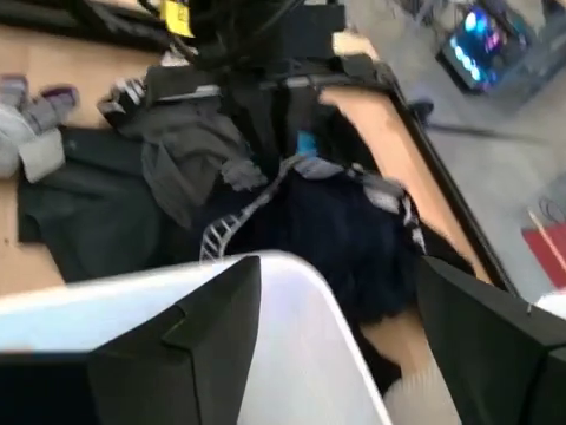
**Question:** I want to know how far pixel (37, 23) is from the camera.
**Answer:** It's roughly 48.6 centimeters from the lens.

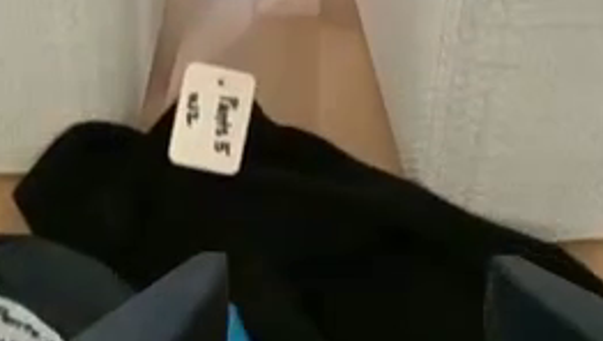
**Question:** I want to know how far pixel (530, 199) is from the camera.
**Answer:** It's roughly 34.9 centimeters from the lens.

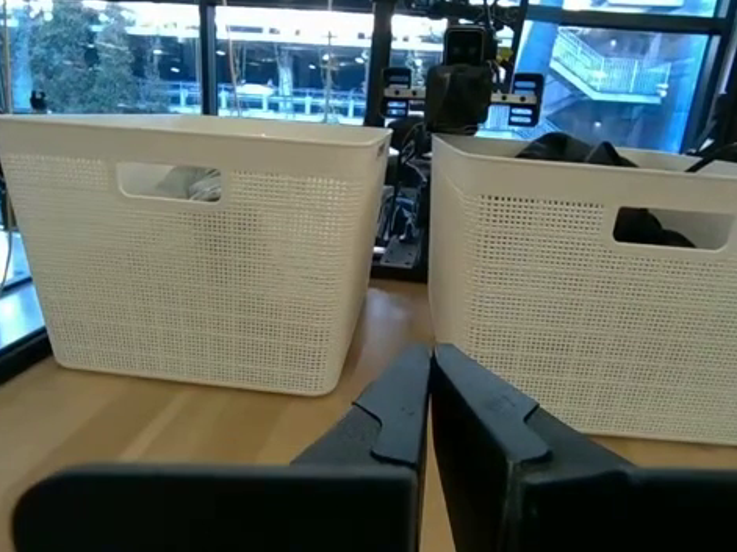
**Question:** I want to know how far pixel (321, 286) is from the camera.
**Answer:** It's roughly 39.9 centimeters from the lens.

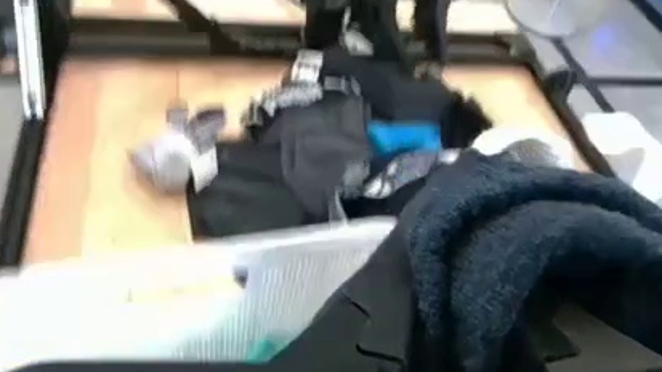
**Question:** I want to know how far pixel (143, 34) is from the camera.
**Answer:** It's roughly 75.5 centimeters from the lens.

